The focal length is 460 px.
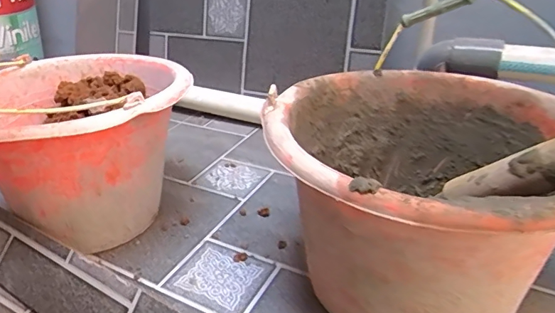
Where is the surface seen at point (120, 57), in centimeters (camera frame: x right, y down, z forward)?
(-23.2, -14.7, 64.0)

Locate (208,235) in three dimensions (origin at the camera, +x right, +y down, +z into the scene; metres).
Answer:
(-0.089, 0.100, 0.580)

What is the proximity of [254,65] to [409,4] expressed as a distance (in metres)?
0.29

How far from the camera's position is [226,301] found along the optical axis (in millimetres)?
491

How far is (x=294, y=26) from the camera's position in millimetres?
852

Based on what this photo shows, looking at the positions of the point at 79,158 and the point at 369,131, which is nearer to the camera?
the point at 79,158

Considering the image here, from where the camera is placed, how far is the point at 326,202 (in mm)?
384

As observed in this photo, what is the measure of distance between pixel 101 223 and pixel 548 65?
547 mm

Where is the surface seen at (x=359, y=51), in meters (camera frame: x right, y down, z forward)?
(0.137, -0.183, 0.823)

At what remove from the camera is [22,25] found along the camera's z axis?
1.06 metres

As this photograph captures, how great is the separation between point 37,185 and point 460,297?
1.340ft

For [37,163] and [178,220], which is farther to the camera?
[178,220]

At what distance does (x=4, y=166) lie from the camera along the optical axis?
45.1 centimetres

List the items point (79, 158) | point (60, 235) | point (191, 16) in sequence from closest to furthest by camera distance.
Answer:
point (79, 158) → point (60, 235) → point (191, 16)

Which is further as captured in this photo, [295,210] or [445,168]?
[295,210]

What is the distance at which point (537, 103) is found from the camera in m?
0.50

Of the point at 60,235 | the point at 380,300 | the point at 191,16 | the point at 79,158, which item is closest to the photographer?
the point at 380,300

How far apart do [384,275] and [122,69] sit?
0.46 meters

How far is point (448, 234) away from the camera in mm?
339

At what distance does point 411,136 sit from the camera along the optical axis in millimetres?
578

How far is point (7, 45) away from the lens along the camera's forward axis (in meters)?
1.04

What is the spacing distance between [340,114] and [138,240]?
292 millimetres

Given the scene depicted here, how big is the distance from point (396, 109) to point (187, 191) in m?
0.31
